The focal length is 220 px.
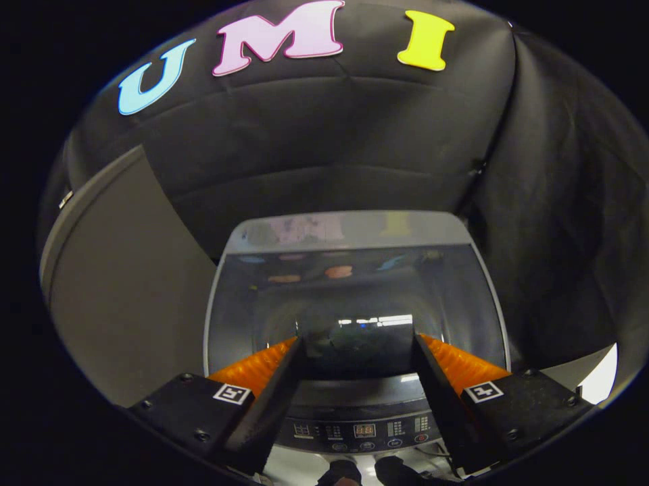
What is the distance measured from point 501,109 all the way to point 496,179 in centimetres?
31.7

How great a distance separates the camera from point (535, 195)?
44.3 centimetres

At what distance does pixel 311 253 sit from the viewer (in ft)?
0.922

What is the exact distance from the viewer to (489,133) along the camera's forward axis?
52.4 centimetres

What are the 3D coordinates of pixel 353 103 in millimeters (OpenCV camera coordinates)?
(59, -448, 497)

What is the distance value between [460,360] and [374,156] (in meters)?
0.673

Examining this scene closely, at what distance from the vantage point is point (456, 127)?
0.534 m

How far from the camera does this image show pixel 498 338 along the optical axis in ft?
0.608

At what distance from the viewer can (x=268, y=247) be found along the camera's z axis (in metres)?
0.293

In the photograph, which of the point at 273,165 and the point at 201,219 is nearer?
the point at 273,165

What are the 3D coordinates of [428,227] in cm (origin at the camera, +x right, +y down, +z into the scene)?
(14.2, -2.7, 28.2)

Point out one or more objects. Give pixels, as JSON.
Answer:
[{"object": "tall grey panel", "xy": [119, 283]}, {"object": "control panel", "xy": [364, 429]}]

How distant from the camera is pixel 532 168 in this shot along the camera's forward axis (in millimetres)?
421

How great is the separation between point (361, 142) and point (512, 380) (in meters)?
0.687

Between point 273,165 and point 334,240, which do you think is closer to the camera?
point 334,240

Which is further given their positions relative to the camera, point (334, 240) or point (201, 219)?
point (201, 219)

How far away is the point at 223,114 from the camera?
480 millimetres

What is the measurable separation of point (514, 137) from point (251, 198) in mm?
929
